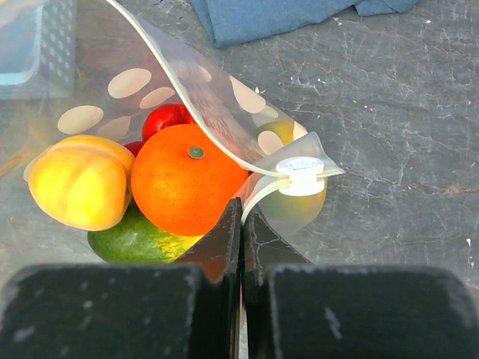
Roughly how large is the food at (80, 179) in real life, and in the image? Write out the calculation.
Real span ≈ 5.8 cm
Edges: (70, 225), (91, 136)
Apparent span = √((91 − 70)² + (225 − 136)²) = 91 px
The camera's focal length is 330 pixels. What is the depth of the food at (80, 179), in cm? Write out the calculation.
Distance = focal length × real span ÷ apparent span = 330 × 5.8 ÷ 91 = 21.0 cm
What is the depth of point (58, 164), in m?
0.196
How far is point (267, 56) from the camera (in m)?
0.377
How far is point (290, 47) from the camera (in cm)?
37.9
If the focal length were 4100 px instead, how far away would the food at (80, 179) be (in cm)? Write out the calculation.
Distance = focal length × real span ÷ apparent span = 4100 × 5.8 ÷ 91 = 261.3 cm
